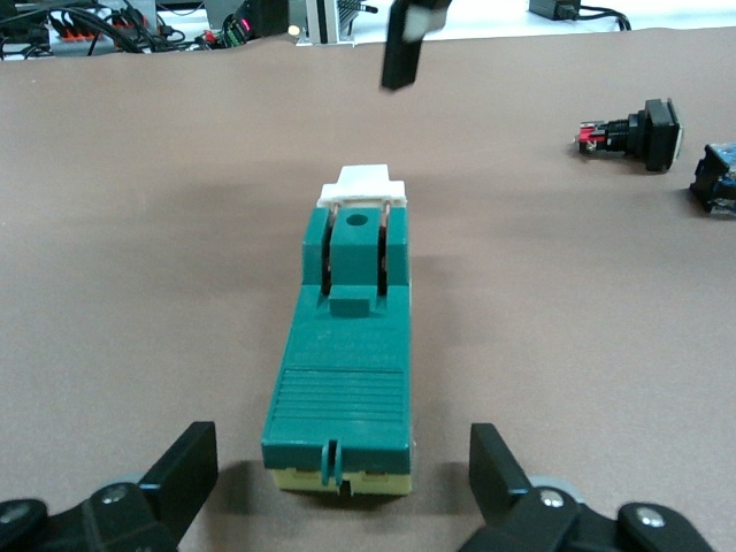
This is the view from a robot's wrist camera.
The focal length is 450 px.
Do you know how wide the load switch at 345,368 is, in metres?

0.042 m

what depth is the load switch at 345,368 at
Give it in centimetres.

14.2 cm

